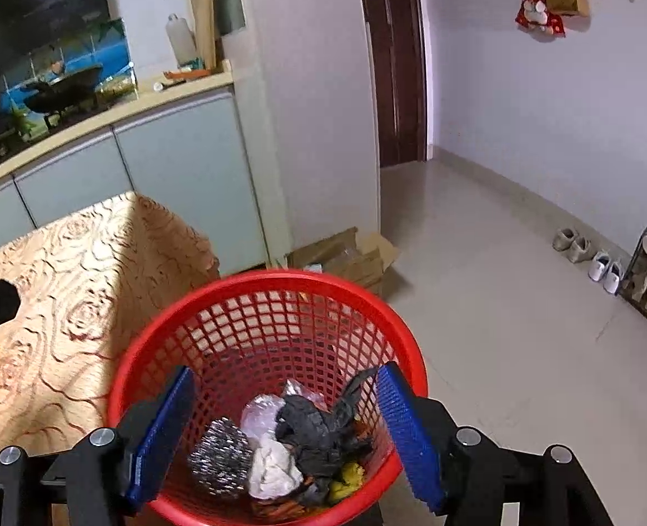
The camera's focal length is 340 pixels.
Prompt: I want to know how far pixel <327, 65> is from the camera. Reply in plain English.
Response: Measured from the camera, pixel <327, 65> is 77 centimeters away.

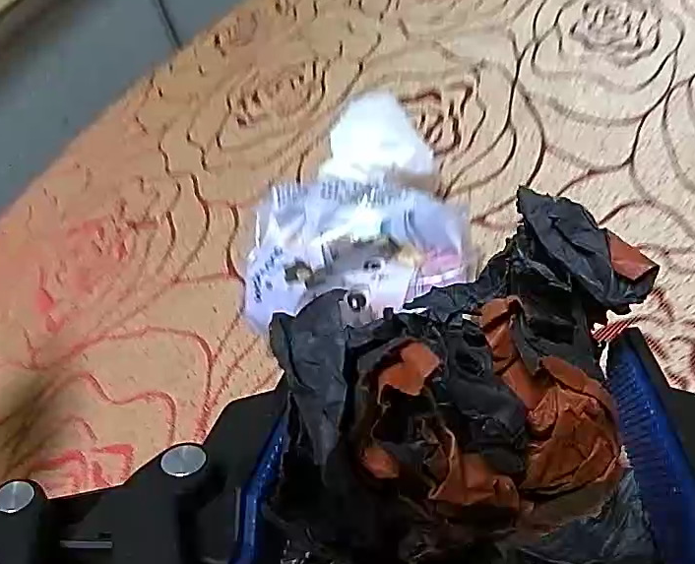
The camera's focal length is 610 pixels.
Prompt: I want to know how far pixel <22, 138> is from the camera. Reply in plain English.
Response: Measured from the camera, pixel <22, 138> is 52 centimeters away.

